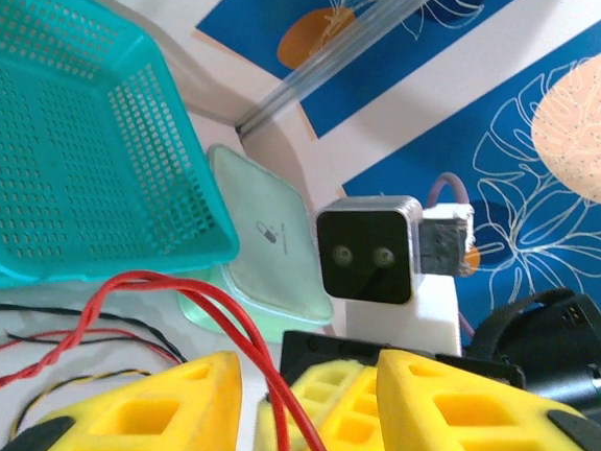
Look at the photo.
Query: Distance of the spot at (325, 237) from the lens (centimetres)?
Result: Approximately 18.0 cm.
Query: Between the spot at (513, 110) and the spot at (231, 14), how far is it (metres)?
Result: About 0.484 m apart.
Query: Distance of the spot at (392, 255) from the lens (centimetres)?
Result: It's 16.7 cm away.
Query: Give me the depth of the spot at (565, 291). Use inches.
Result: The spot at (565, 291) sits about 8.8 in away.
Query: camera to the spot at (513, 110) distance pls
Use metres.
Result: Roughly 0.668 m.
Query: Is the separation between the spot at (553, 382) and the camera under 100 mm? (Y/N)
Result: N
